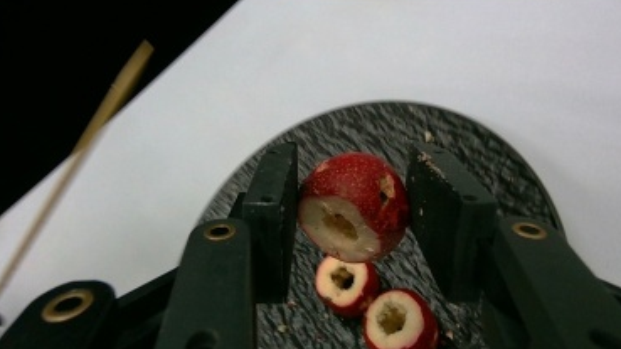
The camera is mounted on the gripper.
(1) What's the red fruit at column 354, row 198's width in cm? A rough figure will do. Answer in a sentence.
Solution: Side to side, the width of the red fruit at column 354, row 198 is about 3 centimetres.
(2) How far away from the viewer does the red fruit at column 354, row 198 sit in cm? A rough figure will do. Answer in a sentence.
Solution: The red fruit at column 354, row 198 lies at roughly 9 centimetres from the camera.
